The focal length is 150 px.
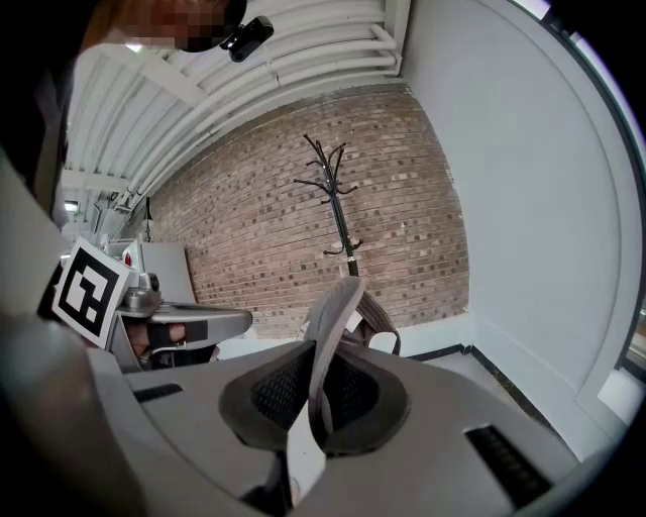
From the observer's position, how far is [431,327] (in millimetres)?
1052

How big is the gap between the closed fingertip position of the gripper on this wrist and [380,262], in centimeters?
108.7

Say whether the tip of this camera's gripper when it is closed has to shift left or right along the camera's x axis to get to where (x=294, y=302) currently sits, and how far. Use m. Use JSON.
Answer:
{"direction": "left", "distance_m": 0.212}

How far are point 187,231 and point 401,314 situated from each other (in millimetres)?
2321

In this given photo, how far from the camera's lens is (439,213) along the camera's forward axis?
3.190 ft

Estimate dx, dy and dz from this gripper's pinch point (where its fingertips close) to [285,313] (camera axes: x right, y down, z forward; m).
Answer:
(-0.299, 0.388, 1.171)

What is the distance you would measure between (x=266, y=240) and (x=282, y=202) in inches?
13.43

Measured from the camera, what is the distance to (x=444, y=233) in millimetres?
981

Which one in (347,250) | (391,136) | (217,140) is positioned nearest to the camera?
(347,250)

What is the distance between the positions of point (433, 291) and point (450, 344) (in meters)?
0.56

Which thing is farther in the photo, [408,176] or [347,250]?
[408,176]

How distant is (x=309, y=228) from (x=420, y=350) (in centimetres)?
140.4

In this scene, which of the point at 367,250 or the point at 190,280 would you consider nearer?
the point at 367,250

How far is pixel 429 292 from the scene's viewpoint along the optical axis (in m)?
1.05

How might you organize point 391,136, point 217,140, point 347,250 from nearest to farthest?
point 347,250 < point 391,136 < point 217,140

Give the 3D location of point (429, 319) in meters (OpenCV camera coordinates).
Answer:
(0.904, 0.469, 1.067)

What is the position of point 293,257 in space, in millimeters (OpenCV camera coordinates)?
(-217, -39, 1208)

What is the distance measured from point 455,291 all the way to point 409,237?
61.8cm

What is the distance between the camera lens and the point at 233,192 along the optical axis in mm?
1245

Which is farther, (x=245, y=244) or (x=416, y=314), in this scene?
(x=245, y=244)

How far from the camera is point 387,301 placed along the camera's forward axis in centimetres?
111.4

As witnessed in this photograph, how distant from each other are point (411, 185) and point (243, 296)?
1714mm

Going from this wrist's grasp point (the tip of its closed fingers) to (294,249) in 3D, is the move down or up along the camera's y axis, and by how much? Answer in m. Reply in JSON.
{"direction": "up", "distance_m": 0.156}

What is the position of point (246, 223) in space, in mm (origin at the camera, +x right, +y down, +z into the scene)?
(-649, -347, 1251)

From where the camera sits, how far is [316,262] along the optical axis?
1.18m

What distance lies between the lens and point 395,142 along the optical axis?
37.97 inches

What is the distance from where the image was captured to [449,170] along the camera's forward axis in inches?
35.74
